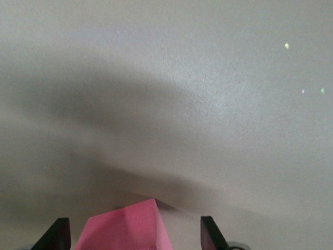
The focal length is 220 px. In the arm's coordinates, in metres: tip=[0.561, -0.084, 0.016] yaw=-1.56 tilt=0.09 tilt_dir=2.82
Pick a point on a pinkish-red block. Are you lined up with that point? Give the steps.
Pinkish-red block: pixel (126, 244)
Going straight down, the gripper lands at: (136, 219)
Error right in the image ≈ -0.002 m
Error up in the image ≈ 0.005 m (measured parallel to the ground, though from here the point appears below the landing spot)
Image right, in the arm's axes = (cos(yaw), sin(yaw)) = (cos(-1.56), sin(-1.56)) = (0.011, -1.000)
Image up, in the arm's axes = (-sin(yaw), cos(yaw)) = (1.000, 0.011)
Move = error right · image right + error up · image up = -0.002 · (0.011, -1.000) + 0.005 · (1.000, 0.011) = (0.005, 0.002) m
New position = tip + move = (0.561, -0.084) + (0.005, 0.002) = (0.566, -0.082) m
Distance to move = √(0.005² + 0.002²) = 0.005 m
Lined up (within 0.02 m)? 0.005 < 0.02, so yes
